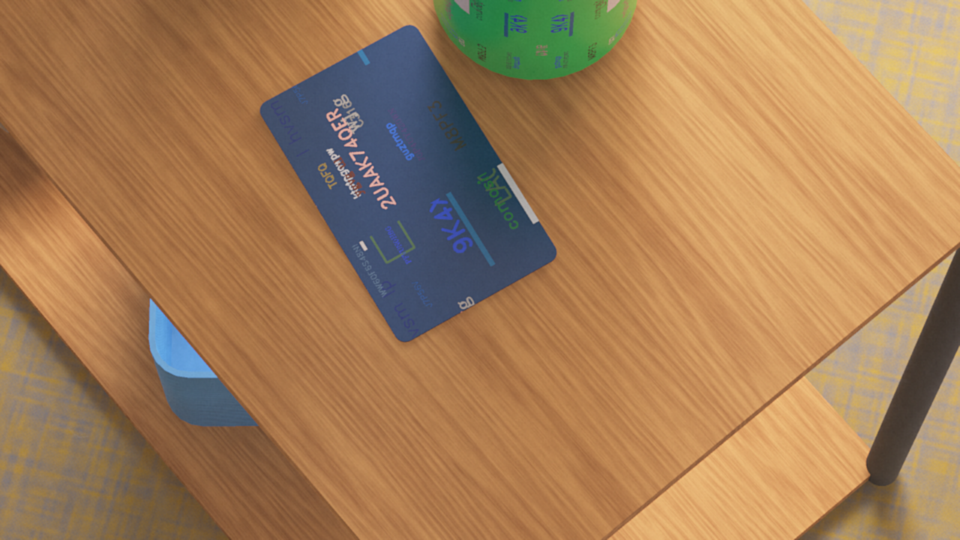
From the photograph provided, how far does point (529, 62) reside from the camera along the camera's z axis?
955 millimetres

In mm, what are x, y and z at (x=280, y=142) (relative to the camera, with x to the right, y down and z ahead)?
(-59, -38, 967)

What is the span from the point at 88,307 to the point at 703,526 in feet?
0.820

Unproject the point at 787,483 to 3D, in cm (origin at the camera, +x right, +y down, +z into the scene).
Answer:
(11.6, 8.1, 123.4)

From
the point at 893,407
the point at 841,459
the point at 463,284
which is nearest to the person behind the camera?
the point at 463,284

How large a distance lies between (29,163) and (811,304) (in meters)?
0.425

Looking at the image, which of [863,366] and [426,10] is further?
[863,366]

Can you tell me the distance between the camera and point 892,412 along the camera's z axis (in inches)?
45.64

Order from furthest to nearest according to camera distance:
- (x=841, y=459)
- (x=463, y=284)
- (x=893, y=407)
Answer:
(x=841, y=459), (x=893, y=407), (x=463, y=284)

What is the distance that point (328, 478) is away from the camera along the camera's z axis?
935mm

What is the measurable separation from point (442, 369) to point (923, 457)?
0.352 m

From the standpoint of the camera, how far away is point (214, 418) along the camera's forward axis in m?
1.230

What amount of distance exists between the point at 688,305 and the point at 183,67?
0.167 metres

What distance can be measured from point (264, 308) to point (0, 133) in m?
0.356

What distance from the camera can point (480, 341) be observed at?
94.8 cm

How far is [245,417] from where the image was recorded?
123.0 centimetres

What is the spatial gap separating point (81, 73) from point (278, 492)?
0.298m

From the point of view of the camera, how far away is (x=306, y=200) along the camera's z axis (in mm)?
962

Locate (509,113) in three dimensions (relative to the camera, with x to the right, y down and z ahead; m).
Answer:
(0.009, -0.046, 0.970)

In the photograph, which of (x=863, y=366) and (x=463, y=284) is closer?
(x=463, y=284)

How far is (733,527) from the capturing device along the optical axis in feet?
4.031

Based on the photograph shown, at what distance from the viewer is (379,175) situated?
96.3cm
